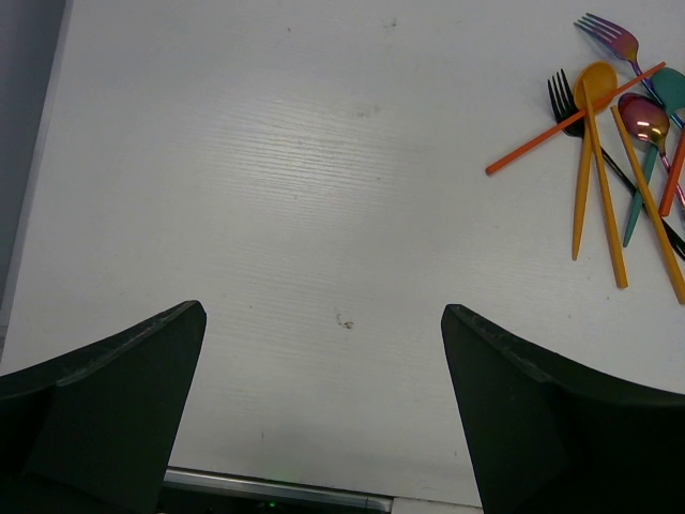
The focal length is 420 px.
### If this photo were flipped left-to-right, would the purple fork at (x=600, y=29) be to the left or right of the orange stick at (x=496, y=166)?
left

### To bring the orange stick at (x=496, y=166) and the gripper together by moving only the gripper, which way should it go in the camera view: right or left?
right

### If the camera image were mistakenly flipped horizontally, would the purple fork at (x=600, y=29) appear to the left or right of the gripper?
left

